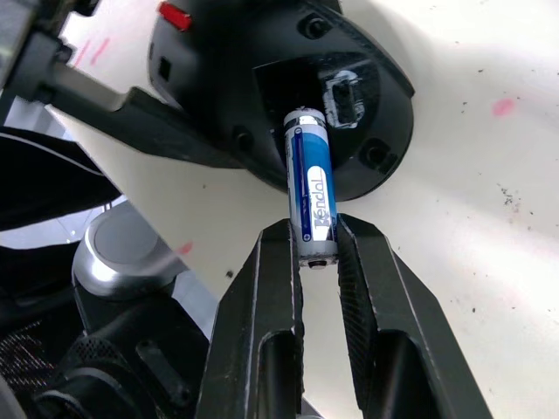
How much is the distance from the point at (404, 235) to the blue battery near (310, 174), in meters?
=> 0.045 m.
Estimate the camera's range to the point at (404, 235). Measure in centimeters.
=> 11.8 cm.
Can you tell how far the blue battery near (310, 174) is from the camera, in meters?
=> 0.098 m.
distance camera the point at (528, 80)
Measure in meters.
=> 0.104 m.
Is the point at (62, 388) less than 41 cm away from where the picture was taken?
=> Yes.
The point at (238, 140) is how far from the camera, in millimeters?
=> 117 mm.
